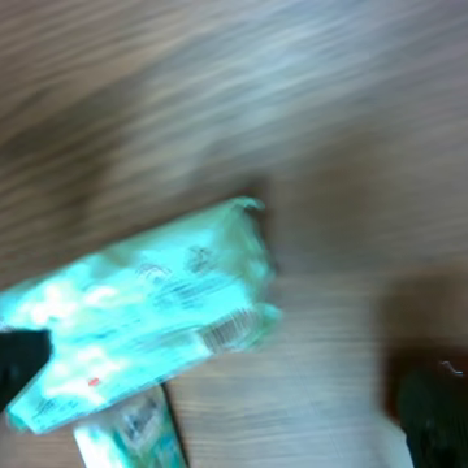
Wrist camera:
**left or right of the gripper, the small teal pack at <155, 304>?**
Easy: left.

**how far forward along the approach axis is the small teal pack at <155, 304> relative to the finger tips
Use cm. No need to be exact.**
Approx. 6 cm.

